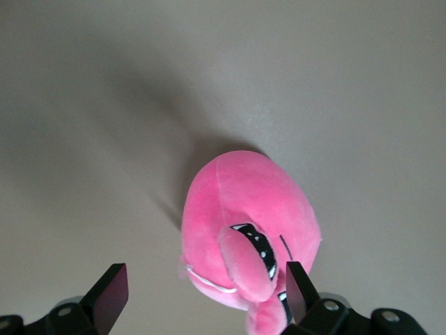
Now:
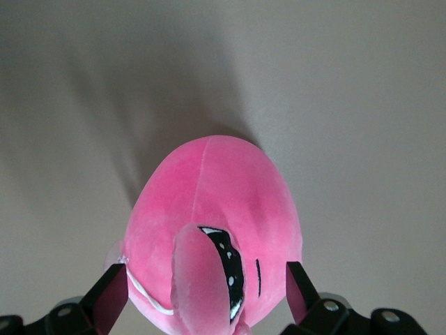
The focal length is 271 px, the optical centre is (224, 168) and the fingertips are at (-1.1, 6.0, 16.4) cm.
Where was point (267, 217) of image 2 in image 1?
[277, 203]
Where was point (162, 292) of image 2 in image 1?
[222, 279]
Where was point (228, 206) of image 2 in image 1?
[246, 205]
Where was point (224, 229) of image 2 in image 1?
[249, 222]
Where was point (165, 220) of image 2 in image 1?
[207, 230]
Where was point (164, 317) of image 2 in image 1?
[231, 295]
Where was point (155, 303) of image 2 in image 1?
[221, 288]
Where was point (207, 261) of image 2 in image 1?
[242, 247]
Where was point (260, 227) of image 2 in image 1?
[274, 212]
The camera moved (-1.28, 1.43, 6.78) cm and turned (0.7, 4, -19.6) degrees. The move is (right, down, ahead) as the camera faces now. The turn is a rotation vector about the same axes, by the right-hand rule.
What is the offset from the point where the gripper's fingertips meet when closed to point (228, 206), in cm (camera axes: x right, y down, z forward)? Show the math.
Match in image 1: (246, 205)
Lens distortion: small
Without the rotation = (246, 205) rotated by (-0.7, -4, 19.6) degrees = (213, 210)
Shift in x = 213 - 228 = -15 px
Pixels from centre = 213 - 224 = -11 px
Depth = (focal length × move right - pixels from centre × move ahead) / shift = (271 × (-1.28) - (-11) × 6.78) / (-15) = (-346.88 - (-74.58)) / (-15) = -272.3 / (-15) = 18.2 cm
Right of the camera = (x - centre x) × depth / focal length = (228 - 224) × 18.2 / 271 = 0.3 cm
Down from the camera = (y - centre y) × depth / focal length = (206 - 168) × 18.2 / 271 = 2.6 cm
From the fingertips = (right, down, depth) - fingertips = (0.3, 2.6, 18.2) - (-1.1, 6.0, 16.4) = (1.4, -3.4, 1.8) cm
Between the fingers? no
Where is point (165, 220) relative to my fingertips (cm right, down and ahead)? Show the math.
Match in image 1: (207, 230)
Lens distortion: small
Without the rotation = (207, 230) rotated by (-0.7, -4, 19.6) degrees = (167, 221)
Shift in x = 167 - 165 = 2 px, too small to triangulate
Depth by eye ≈ 16.8 cm
Right of the camera = (x - centre x) × depth / focal length = (165 - 224) × 16.8 / 271 = -3.7 cm
Down from the camera = (y - centre y) × depth / focal length = (220 - 168) × 16.8 / 271 = 3.2 cm
From the fingertips = (right, down, depth) - fingertips = (-3.7, 3.2, 16.8) - (-1.1, 6.0, 16.4) = (-2.6, -2.8, 0.4) cm
Between the fingers? no
